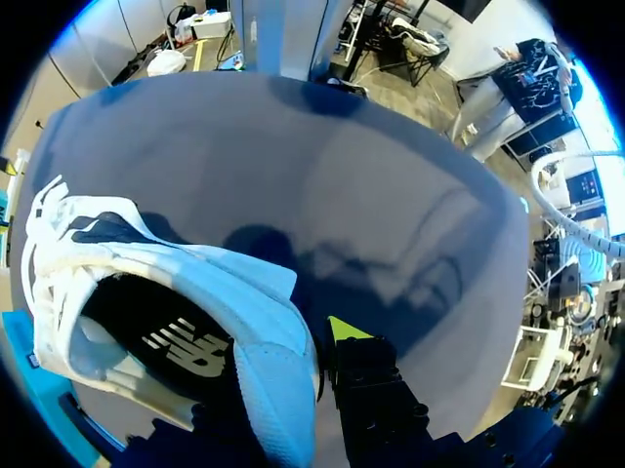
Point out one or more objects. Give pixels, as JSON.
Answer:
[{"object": "dark insole", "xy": [171, 336]}, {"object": "heel wall", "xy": [269, 374]}]

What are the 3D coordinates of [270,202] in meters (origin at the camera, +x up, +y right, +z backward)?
(0.039, -0.044, -0.215)

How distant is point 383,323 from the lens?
21.7 centimetres

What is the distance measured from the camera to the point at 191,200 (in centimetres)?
20.1

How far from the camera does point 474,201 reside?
0.273 metres

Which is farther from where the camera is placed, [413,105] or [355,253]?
[413,105]

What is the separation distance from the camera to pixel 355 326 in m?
0.211

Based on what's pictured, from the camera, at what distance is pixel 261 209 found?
0.213 metres

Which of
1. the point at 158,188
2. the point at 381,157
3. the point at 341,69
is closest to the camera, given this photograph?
the point at 158,188

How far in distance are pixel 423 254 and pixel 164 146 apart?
369 millimetres

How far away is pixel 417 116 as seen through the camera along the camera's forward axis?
127.1 centimetres

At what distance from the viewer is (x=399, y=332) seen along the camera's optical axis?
219 millimetres

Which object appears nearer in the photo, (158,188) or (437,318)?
(158,188)

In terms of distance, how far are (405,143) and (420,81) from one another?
2.073 m

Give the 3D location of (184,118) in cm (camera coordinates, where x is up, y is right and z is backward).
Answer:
(16.8, -17.7, -21.1)

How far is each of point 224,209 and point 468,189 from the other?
14.74 inches

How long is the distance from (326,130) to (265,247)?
0.546 feet

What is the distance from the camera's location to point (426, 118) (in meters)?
1.291
